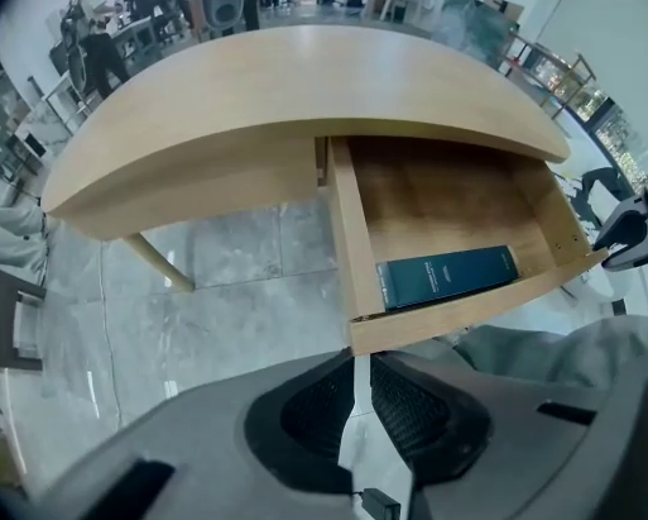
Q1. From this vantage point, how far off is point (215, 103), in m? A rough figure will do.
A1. 0.13 m or so.

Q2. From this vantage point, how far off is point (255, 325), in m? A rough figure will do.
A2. 0.50 m or so.

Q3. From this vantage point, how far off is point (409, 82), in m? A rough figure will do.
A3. 0.14 m or so.

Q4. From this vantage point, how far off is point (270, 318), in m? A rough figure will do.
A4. 0.50 m or so.

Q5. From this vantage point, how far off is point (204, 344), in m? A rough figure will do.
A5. 0.48 m or so.

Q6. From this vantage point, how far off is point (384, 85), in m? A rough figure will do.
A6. 0.13 m or so.

